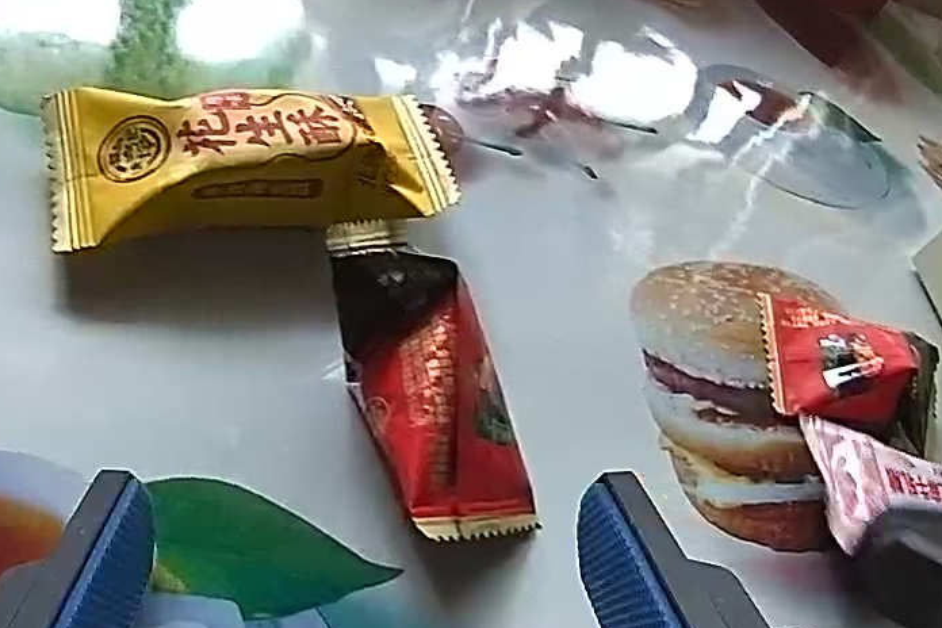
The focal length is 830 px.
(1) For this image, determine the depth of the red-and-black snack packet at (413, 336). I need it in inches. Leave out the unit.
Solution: 5.6
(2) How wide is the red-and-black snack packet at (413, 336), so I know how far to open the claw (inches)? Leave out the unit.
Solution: 1.0
